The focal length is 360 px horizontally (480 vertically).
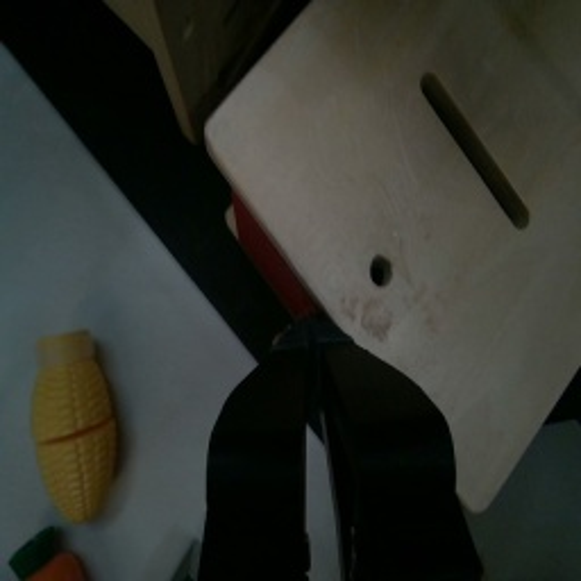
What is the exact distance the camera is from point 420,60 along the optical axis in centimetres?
14.3

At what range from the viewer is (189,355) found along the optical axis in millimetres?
233

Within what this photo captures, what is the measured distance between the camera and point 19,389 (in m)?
0.219

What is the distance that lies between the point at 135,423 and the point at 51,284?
0.085 meters

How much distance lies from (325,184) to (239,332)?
12.5 cm

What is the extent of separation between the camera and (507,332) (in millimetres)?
139

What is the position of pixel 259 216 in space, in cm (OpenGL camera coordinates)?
(-1.2, 2.0, -13.2)

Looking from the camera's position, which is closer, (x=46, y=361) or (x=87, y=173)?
(x=46, y=361)

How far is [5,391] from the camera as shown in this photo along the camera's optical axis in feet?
0.715

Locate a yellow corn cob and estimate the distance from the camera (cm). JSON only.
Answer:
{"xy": [73, 420], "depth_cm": 18.8}

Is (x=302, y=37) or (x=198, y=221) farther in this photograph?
(x=198, y=221)

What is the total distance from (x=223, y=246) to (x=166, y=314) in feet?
0.164

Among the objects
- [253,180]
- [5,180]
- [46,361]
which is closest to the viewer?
[253,180]

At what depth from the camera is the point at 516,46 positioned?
14.7 centimetres

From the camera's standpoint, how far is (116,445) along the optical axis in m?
0.222

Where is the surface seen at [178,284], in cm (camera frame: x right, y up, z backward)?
(-7.5, 0.2, -23.5)

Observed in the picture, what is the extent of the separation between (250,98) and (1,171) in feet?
0.639

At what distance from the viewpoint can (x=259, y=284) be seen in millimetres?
243
